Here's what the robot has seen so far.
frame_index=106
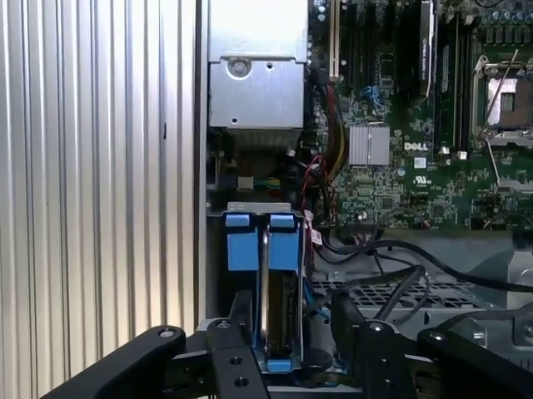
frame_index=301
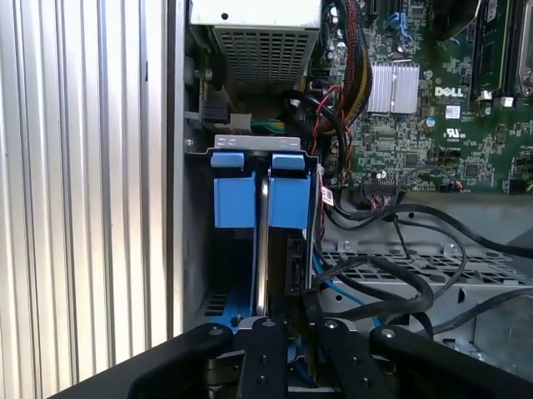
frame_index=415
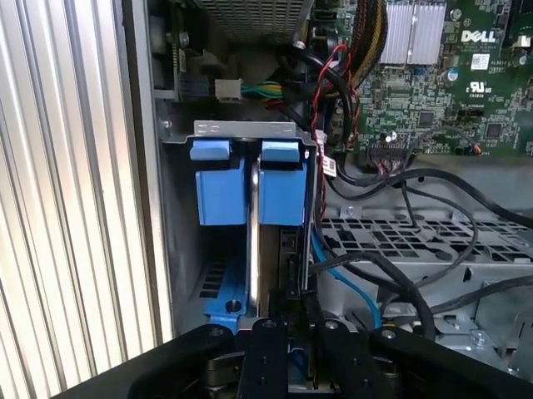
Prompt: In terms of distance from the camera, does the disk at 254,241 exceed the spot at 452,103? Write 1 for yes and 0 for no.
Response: 0

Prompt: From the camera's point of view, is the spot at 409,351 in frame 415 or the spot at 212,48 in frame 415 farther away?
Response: The more distant is the spot at 212,48 in frame 415.

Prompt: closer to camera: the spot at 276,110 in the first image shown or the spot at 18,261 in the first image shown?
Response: The spot at 276,110 in the first image shown is closer.

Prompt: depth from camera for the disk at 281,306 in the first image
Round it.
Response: That's 24 cm.

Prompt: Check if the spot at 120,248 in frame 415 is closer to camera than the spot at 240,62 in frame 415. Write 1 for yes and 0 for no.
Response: 0

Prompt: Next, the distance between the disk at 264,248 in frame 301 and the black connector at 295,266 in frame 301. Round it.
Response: Somewhere around 2 cm.

